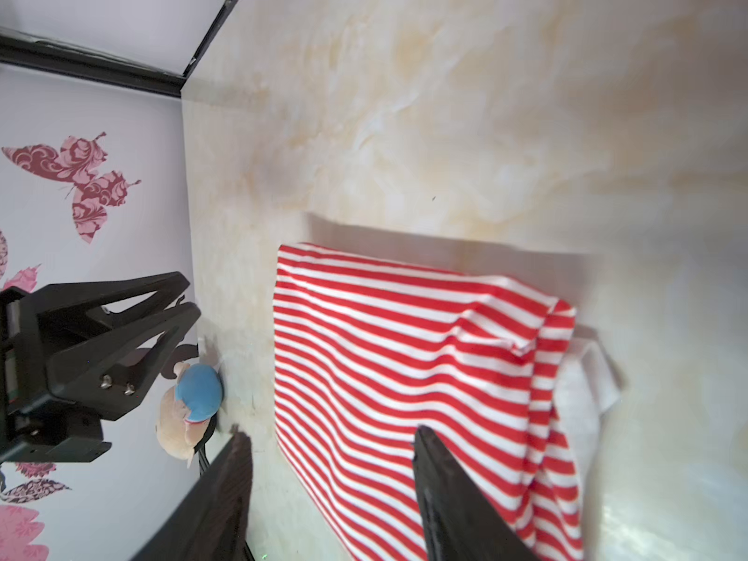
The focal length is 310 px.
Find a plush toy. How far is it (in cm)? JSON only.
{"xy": [190, 402], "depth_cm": 49.3}
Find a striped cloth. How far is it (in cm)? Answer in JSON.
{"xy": [405, 345], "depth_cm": 17.1}
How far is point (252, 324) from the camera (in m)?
0.404
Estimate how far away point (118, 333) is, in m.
0.195
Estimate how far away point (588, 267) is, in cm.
11.8
